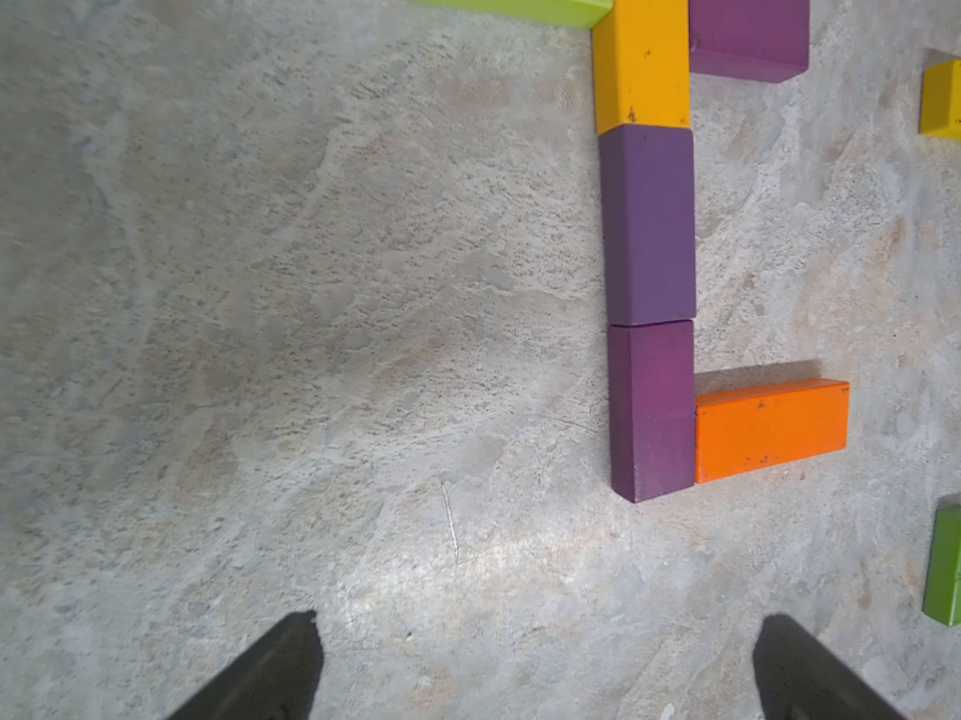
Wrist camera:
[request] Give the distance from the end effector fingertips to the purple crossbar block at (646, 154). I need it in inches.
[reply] 5.1 inches
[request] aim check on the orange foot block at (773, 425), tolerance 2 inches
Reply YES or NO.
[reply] NO
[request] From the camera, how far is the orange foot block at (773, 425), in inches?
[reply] 7.7 inches
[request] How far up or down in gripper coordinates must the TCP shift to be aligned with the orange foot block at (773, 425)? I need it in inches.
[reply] down: 0.9 inches
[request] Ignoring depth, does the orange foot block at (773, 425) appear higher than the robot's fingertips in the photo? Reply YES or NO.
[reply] YES
